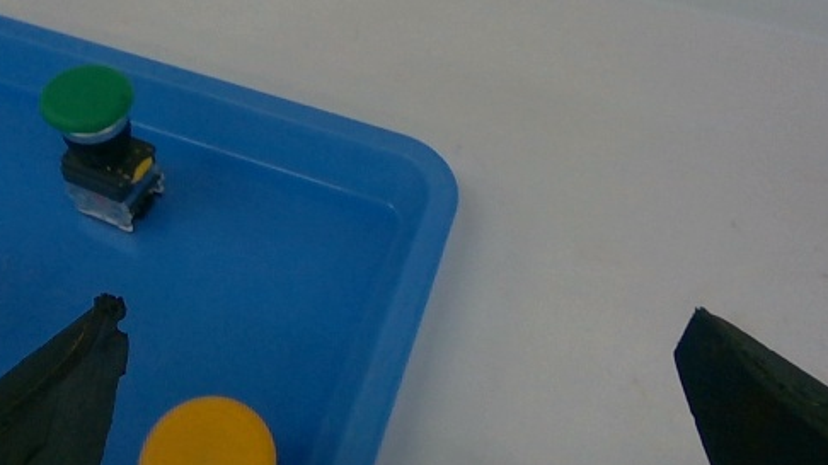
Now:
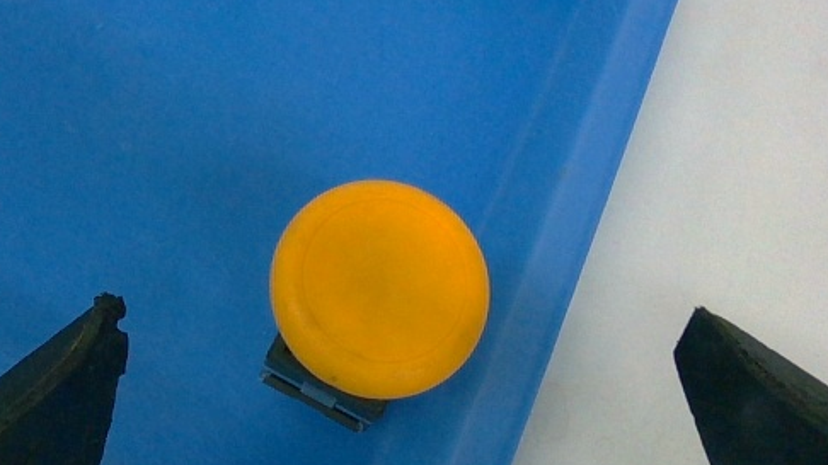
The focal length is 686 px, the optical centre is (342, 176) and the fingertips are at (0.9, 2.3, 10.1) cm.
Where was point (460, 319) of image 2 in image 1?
out of view
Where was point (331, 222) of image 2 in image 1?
[173, 428]
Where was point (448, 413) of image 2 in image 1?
out of view
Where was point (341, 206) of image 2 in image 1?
[180, 417]
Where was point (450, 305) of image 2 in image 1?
out of view
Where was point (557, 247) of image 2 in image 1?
[366, 420]
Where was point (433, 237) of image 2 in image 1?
[236, 429]
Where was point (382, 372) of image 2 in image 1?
out of view
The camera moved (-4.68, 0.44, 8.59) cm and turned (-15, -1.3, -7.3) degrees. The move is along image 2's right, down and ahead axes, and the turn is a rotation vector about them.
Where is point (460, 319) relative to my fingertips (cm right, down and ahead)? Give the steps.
Match in image 1: out of view, so can't triangulate
Estimated depth ≈ 11.6 cm
Right of the camera = (x - centre x) × depth / focal length = (460 - 342) × 11.6 / 686 = 2.0 cm
Down from the camera = (y - centre y) × depth / focal length = (319 - 176) × 11.6 / 686 = 2.4 cm
From the fingertips = (right, down, depth) - fingertips = (2.0, 2.4, 11.6) - (0.9, 2.3, 10.1) = (1.1, 0.1, 1.5) cm
Is that point where the fingertips would close? maybe
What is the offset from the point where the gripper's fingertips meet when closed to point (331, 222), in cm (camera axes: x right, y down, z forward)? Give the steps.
Match in image 1: (173, 428)
Lens distortion: small
Corrected for the turn = (173, 428) rotated by (15, 1.3, 7.3) degrees = (180, 217)
Parallax in x = 180 - 331 = -151 px
Pixels from centre = 180 - 342 = -162 px
Depth = (focal length × move right - pixels from centre × move ahead) / parallax = (686 × (-4.68) - (-162) × 8.59) / (-151) = (-3210.48 - (-1391.58)) / (-151) = -1818.9 / (-151) = 12.0 cm
Right of the camera = (x - centre x) × depth / focal length = (331 - 342) × 12.0 / 686 = -0.2 cm
Down from the camera = (y - centre y) × depth / focal length = (222 - 176) × 12.0 / 686 = 0.8 cm
From the fingertips = (right, down, depth) - fingertips = (-0.2, 0.8, 12.0) - (0.9, 2.3, 10.1) = (-1.1, -1.5, 1.9) cm
Is that point where the fingertips would close? no
